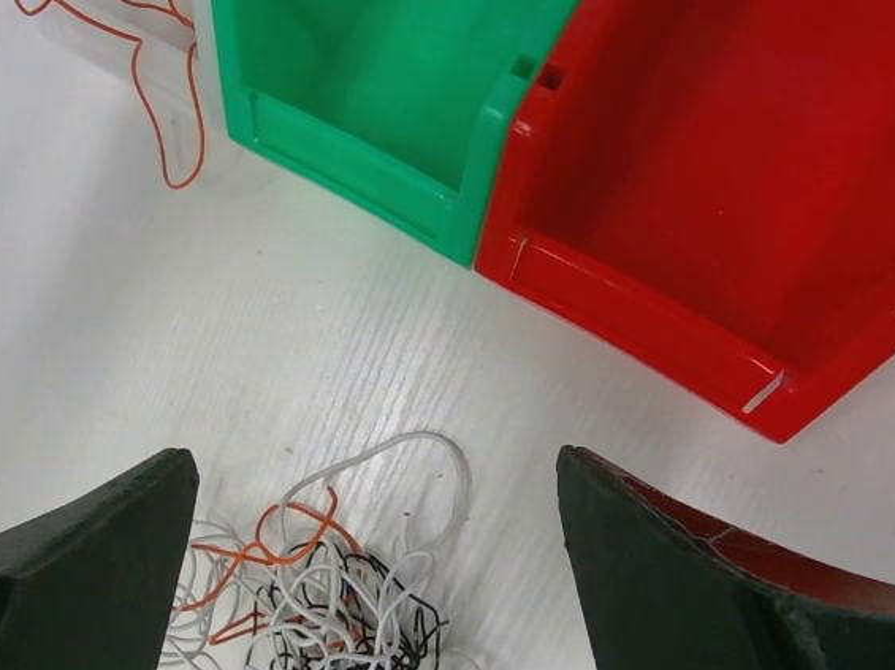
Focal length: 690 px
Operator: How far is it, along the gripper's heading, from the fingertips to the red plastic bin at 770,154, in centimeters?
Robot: Still 14.0 centimeters.
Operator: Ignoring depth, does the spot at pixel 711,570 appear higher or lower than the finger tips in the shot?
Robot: In the shot, the spot at pixel 711,570 appears lower than the finger tips.
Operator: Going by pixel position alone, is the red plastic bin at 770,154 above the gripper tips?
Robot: Yes.
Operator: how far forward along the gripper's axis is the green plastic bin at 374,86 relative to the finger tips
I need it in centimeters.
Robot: Around 20.6 centimeters to go.
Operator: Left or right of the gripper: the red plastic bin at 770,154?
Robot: My answer: right.
